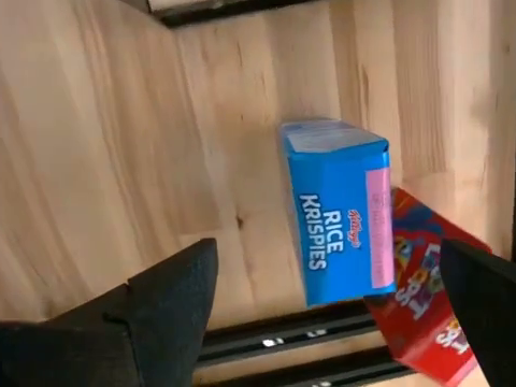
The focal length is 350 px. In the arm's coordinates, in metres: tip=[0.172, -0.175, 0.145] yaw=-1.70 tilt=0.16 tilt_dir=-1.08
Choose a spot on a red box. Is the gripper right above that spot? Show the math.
Red box: pixel (415, 318)
Where the gripper would land: (315, 216)
Gap right in the picture: about 0.054 m
Gap up in the picture: about -0.062 m
Picture right, in the arm's axes = (cos(yaw), sin(yaw)) = (cos(-1.70), sin(-1.70)) = (-0.129, -0.992)
Picture up, in the arm's axes = (-sin(yaw), cos(yaw)) = (0.992, -0.129)
Move = gap right * picture right + gap up * picture up = 0.054 * (-0.129, -0.992) + (-0.062) * (0.992, -0.129) = (-0.068, -0.046) m
New position = tip + move = (0.172, -0.175) + (-0.068, -0.046) = (0.104, -0.221) m
Length of the move = sqrt((-0.068)^2 + (-0.046)^2) = 0.082 m
Lined up (within 0.02 m)? 0.082 >= 0.02, so no
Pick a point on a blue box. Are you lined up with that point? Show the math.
Blue box: pixel (339, 157)
Where the gripper would land: (315, 216)
Gap right in the picture: about 0.009 m
Gap up in the picture: about 0.024 m
Picture right, in the arm's axes = (cos(yaw), sin(yaw)) = (cos(-1.70), sin(-1.70)) = (-0.129, -0.992)
Picture up, in the arm's axes = (-sin(yaw), cos(yaw)) = (0.992, -0.129)
Move = gap right * picture right + gap up * picture up = 0.009 * (-0.129, -0.992) + 0.024 * (0.992, -0.129) = (0.023, -0.012) m
New position = tip + move = (0.172, -0.175) + (0.023, -0.012) = (0.195, -0.187) m
Length of the move = sqrt(0.023^2 + (-0.012)^2) = 0.026 m
Lined up (within 0.02 m)? 0.026 >= 0.02, so no
